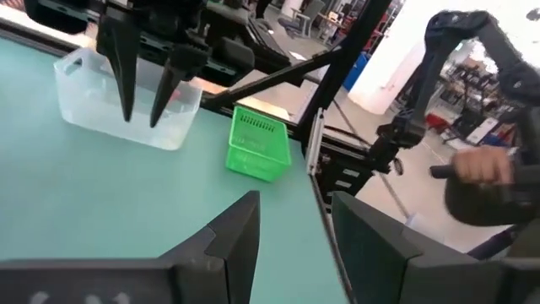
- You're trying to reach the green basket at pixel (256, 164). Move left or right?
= left
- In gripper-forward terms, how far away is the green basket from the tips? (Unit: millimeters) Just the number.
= 341
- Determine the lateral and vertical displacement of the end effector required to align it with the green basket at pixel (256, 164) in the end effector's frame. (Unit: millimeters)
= left: 40 / down: 121
